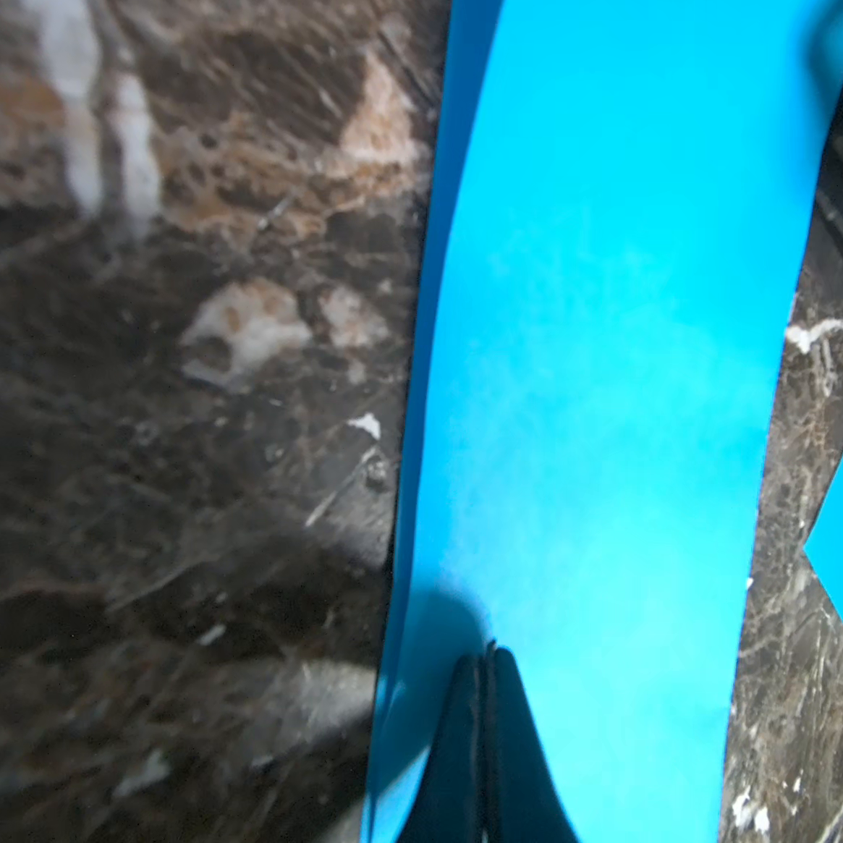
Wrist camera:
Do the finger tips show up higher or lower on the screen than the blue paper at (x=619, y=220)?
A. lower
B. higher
A
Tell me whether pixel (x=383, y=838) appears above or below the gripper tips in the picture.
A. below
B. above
A
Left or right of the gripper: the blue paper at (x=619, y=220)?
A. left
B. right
B
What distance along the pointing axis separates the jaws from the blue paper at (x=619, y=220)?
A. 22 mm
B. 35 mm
B
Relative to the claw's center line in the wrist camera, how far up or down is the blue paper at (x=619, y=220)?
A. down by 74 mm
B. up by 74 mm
B
